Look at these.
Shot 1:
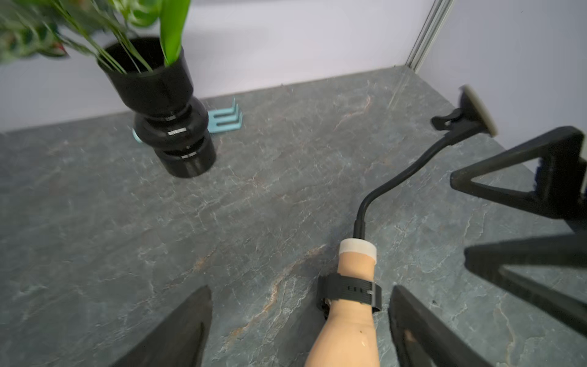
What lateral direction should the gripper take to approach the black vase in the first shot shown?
Left
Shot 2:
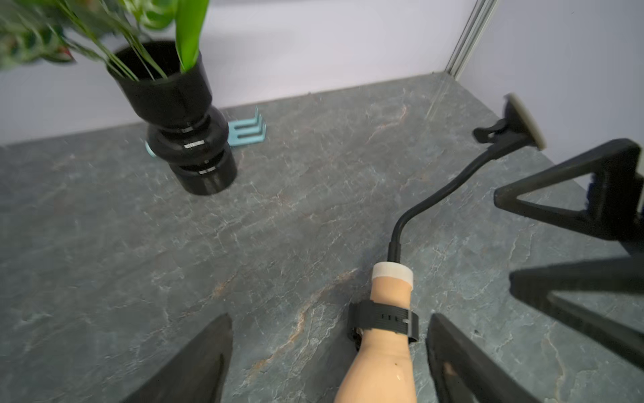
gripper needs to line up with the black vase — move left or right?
Left
